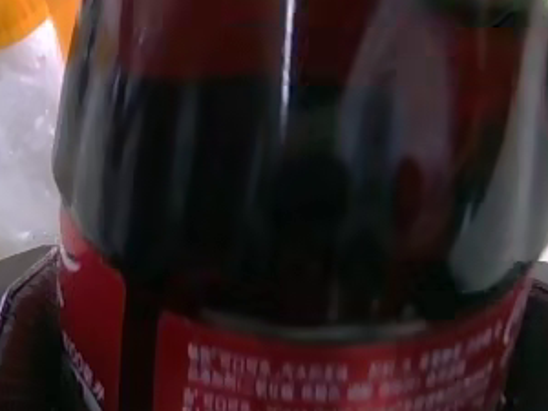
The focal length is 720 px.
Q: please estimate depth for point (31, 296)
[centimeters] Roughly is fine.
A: 7 centimeters.
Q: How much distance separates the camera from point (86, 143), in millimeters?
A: 61 millimeters.
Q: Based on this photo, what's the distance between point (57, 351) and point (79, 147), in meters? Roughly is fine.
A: 0.03 meters.
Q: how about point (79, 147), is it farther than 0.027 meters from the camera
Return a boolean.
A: True
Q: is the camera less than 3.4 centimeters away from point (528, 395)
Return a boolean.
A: False
